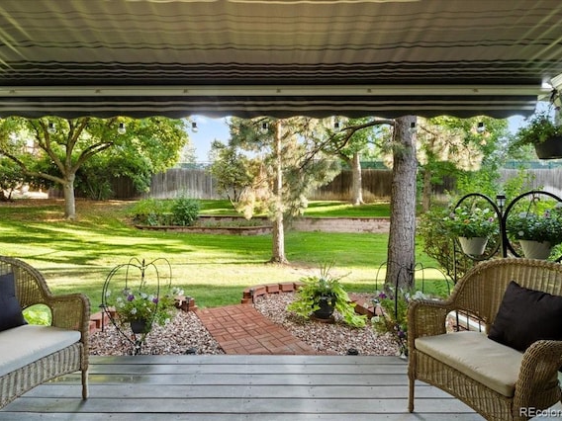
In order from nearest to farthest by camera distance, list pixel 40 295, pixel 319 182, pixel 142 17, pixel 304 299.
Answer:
1. pixel 142 17
2. pixel 40 295
3. pixel 304 299
4. pixel 319 182

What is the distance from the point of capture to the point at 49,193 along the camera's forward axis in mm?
8862

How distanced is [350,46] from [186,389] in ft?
7.60

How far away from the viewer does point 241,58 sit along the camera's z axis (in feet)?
7.88

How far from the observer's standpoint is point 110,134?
25.8 feet

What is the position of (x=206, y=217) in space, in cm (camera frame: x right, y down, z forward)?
(-174, 17, 855)

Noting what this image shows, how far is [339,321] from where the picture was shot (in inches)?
158

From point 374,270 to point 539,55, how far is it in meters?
4.56

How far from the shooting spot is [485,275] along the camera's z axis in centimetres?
244

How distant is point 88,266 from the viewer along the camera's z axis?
249 inches

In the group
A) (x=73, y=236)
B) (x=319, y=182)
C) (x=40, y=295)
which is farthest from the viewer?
(x=73, y=236)

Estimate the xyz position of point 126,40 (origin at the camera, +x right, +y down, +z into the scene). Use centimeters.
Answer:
(-90, -99, 212)

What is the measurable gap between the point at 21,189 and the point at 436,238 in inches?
345

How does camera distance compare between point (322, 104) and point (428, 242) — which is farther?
point (428, 242)

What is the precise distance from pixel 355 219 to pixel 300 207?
13.1 ft

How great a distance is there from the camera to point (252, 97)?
8.93ft

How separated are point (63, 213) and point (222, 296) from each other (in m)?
5.43

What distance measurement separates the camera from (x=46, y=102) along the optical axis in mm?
2681

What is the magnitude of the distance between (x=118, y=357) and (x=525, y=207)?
4302 millimetres

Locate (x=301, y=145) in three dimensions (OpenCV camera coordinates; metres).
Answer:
(0.29, -0.94, 5.37)

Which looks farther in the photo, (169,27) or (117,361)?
(117,361)

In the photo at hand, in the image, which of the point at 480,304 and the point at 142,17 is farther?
the point at 480,304

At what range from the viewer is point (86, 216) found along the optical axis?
27.5 feet
